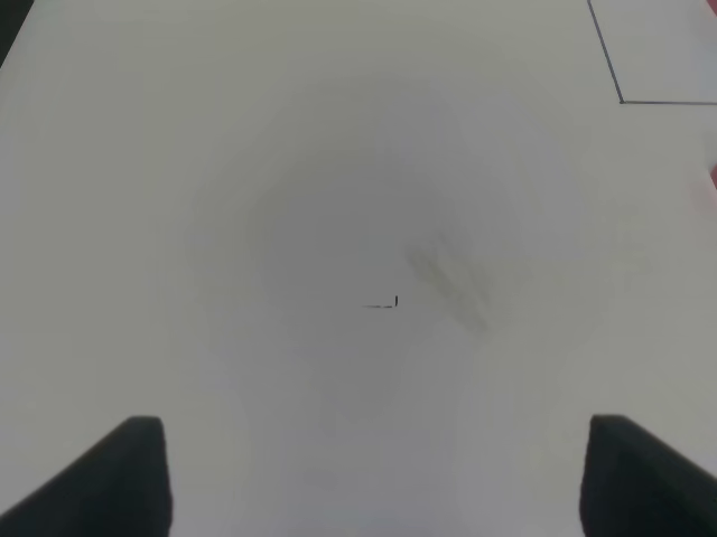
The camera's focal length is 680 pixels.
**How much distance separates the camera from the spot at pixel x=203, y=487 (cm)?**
About 33.0 cm.

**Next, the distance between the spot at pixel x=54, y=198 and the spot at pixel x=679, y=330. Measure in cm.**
Roughly 38.0 cm.

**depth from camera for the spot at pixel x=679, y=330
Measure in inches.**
It's roughly 15.0 in from the lens.

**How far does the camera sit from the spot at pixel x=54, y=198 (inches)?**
Roughly 17.0 in from the viewpoint.

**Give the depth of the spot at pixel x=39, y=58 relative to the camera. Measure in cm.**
Maybe 50.7 cm.

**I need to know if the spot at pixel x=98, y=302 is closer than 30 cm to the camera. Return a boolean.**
false

